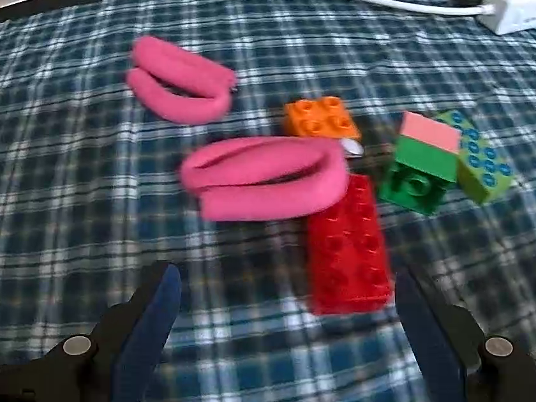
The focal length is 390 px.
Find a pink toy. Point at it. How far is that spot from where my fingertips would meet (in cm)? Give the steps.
Where the fingertips would meet: at (284, 265), depth ~ 13.1 cm
Pink toy: at (228, 172), depth ~ 17.1 cm
Forward = object depth - fingertip depth = 17.1 - 13.1 = 4.0 cm
Right of the fingertips ~ -2.5 cm
Down from the fingertips ~ -3.1 cm
Straight-line distance = sqrt(forward**2 + right**2 + down**2) = sqrt(4.0**2 + (-2.5)**2 + (-3.1)**2) = 5.6 cm
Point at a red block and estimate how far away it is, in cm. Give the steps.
Location: (349, 270)
Opposite edges: (308, 246), (383, 241)
Size in pixels = sqrt((383 - 308)**2 + (246 - 241)**2) = 75 px
Physical size ~ 3.2 cm
Distance = focal length * physical size / size in pixels = 390 * 3.2 / 75 = 16.6 cm
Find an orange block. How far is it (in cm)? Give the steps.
Location: (310, 118)
Opposite edges: (286, 114), (351, 118)
Size in pixels = sqrt((351 - 286)**2 + (118 - 114)**2) = 65 px
Physical size ~ 3.5 cm
Distance = focal length * physical size / size in pixels = 390 * 3.5 / 65 = 21.0 cm
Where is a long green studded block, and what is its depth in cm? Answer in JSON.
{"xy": [483, 170], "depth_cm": 20.1}
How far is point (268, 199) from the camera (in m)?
0.160
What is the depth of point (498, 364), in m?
0.066
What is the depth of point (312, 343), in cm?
15.0
